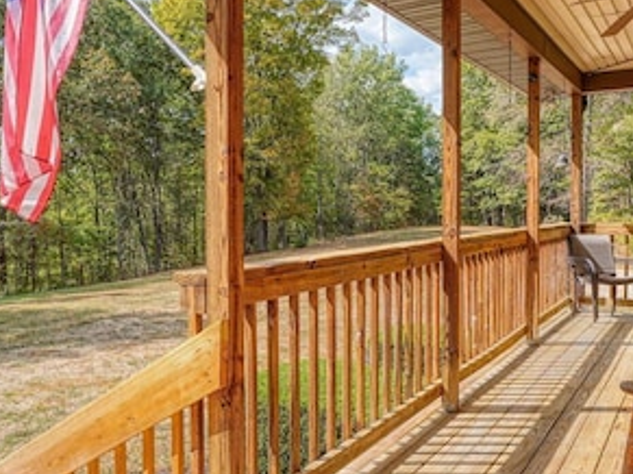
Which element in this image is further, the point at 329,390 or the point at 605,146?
the point at 605,146

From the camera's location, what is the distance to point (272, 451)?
98.4 inches

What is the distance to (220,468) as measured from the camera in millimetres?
2092

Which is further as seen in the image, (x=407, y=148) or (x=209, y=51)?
(x=407, y=148)

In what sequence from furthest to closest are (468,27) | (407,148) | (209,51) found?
(407,148)
(468,27)
(209,51)

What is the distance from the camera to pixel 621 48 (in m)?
6.42

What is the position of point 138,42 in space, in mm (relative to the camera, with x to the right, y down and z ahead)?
(-4464, -4859, 16504)

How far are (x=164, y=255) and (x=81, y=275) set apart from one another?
2.68m

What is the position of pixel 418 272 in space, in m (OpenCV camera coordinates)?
(0.55, 0.19, 3.70)

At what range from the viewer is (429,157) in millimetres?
27196

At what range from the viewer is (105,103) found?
52.3ft

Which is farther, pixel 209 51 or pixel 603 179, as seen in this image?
pixel 603 179

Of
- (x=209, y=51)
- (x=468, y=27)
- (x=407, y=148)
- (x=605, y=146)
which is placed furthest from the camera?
(x=407, y=148)

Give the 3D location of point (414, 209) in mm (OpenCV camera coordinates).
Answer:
(3671, -1056, 25877)

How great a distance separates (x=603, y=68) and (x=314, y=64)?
10.4m

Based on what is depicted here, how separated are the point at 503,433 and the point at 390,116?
74.4 feet

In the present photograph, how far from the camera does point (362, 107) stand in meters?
25.0

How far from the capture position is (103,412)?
207 centimetres

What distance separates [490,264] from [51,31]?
336 cm

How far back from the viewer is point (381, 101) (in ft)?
83.2

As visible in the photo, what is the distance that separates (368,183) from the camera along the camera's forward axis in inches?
957

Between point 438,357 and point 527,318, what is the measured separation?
216cm

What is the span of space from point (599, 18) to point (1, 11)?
13768 millimetres
